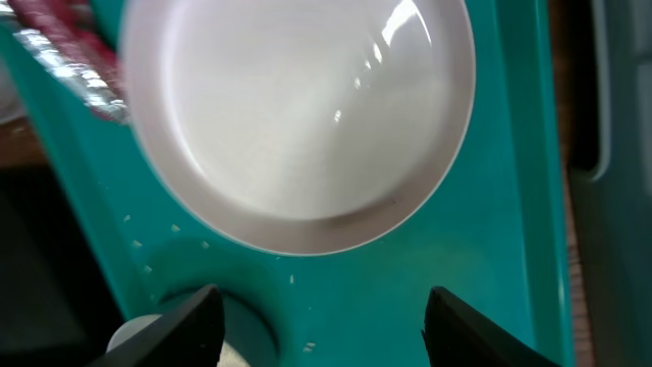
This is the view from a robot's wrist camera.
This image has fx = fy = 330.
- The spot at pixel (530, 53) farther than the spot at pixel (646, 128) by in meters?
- 0.036 m
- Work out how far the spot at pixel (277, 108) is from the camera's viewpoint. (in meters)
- 0.201 m
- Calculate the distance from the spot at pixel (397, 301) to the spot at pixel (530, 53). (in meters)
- 0.163 m
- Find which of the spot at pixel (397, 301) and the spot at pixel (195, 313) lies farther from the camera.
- the spot at pixel (397, 301)
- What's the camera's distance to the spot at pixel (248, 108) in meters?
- 0.205 m
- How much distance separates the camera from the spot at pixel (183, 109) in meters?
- 0.209 m
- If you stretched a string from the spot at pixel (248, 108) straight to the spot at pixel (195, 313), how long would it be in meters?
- 0.150 m
